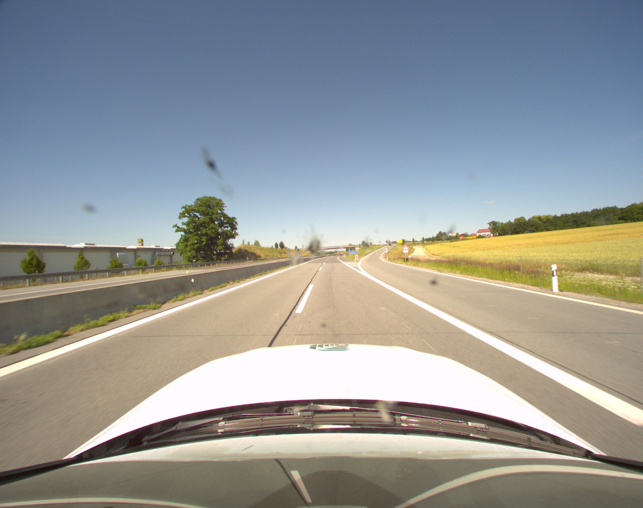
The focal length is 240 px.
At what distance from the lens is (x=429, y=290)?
9681 mm

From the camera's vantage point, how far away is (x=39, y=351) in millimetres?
3894

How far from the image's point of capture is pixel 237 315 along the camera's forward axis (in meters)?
6.06

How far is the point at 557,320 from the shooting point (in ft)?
17.2

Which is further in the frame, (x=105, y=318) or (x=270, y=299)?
(x=270, y=299)

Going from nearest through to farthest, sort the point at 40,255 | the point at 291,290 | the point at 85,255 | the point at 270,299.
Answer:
the point at 270,299, the point at 291,290, the point at 40,255, the point at 85,255

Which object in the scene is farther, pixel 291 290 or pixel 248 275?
pixel 248 275

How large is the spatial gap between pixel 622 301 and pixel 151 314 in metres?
13.5

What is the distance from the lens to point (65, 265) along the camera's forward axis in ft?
182

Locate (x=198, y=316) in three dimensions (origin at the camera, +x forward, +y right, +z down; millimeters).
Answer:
(6085, -3234, 1584)

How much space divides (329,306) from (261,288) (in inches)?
197

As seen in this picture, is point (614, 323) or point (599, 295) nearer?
point (614, 323)

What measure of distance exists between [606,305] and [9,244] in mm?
80395

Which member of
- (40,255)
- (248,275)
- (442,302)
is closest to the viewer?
(442,302)

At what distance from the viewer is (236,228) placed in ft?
221

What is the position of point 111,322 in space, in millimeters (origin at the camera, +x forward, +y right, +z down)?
(5667, -5053, 1635)

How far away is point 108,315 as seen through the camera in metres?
5.83

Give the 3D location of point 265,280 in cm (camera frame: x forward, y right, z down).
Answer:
(1435, -363, 166)

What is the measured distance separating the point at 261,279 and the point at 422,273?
38.2 ft

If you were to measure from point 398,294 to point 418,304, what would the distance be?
188 centimetres

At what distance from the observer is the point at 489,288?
10.2 meters

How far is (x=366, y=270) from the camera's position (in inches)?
848

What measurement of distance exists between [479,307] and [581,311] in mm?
2248
